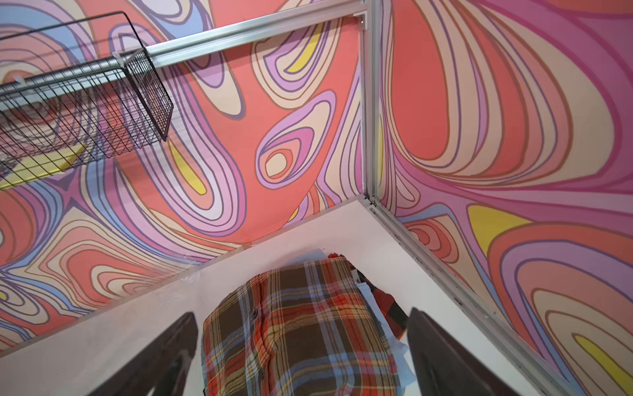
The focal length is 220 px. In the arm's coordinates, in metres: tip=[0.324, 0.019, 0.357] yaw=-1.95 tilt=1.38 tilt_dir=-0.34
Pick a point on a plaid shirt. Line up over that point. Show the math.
Plaid shirt: pixel (291, 326)
Where the gripper would land: below the picture
Offset right in the picture ≈ -0.064 m
Offset up in the picture ≈ 0.092 m
Picture right, in the arm's axes = (cos(yaw), sin(yaw)) = (cos(-1.95), sin(-1.95)) = (-0.370, -0.929)
Picture up, in the arm's axes = (-sin(yaw), cos(yaw)) = (0.929, -0.370)
Move = offset right × picture right + offset up × picture up = -0.064 × (-0.370, -0.929) + 0.092 × (0.929, -0.370) = (0.109, 0.025) m
New position = tip + move = (0.324, 0.019) + (0.109, 0.025) = (0.433, 0.044) m
Length of the move = √(0.109² + 0.025²) = 0.112 m
Already lined up (within 0.02 m)? 0.112 ≥ 0.02, so no
